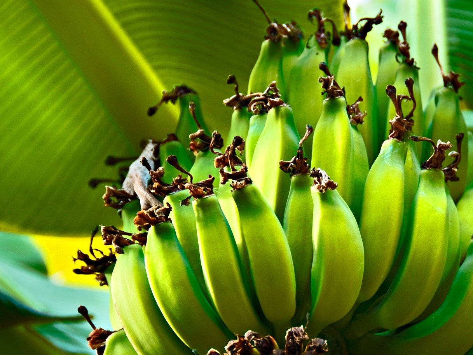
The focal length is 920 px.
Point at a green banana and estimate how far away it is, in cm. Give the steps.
Position in the image: (417, 252)
Opposite edges: (390, 327), (450, 145)
Apparent size = sqrt((450 - 390)**2 + (327 - 145)**2) = 192 px
Actual size ~ 13.0 cm
Distance = focal length * actual size / apparent size = 920 * 13.0 / 192 = 62.3 cm
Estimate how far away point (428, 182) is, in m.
0.643
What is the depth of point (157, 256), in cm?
61.2
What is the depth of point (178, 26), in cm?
87.9
